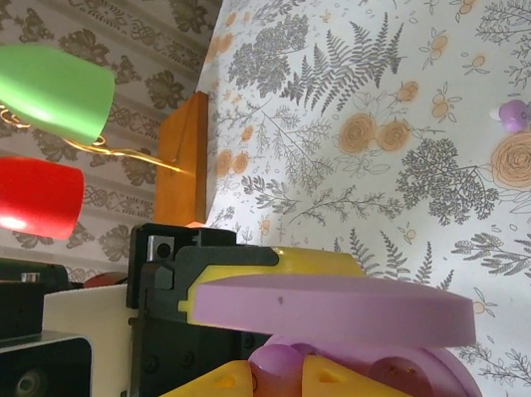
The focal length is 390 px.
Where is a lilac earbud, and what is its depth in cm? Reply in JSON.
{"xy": [516, 115], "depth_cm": 25.3}
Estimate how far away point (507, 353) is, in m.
0.244
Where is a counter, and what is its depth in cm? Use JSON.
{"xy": [398, 75], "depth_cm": 34.6}
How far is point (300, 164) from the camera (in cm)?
41.7
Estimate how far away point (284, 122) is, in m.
0.450
